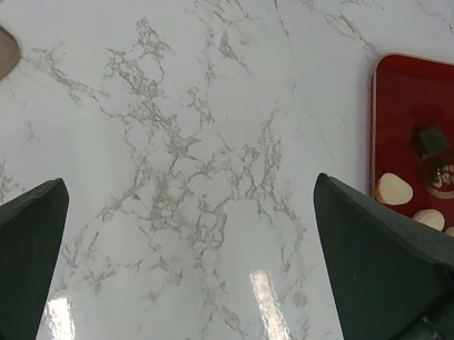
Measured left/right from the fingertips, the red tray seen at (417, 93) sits 25 cm to the right.
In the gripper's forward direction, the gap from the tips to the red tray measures 26 cm.
